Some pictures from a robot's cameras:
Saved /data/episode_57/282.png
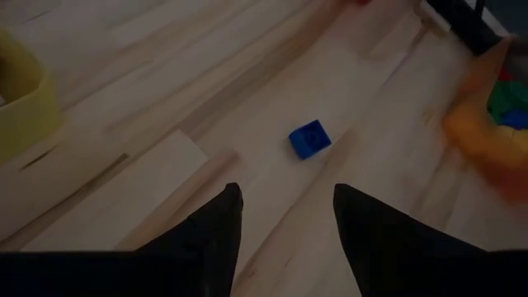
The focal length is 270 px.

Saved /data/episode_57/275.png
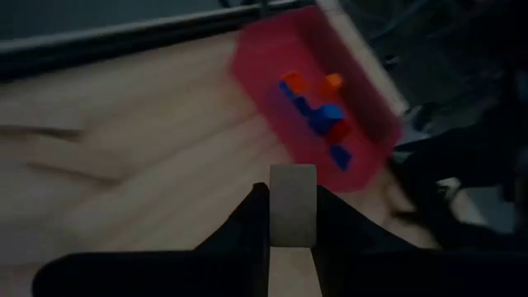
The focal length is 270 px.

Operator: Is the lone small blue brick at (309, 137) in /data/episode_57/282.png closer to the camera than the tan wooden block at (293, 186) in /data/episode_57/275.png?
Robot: No
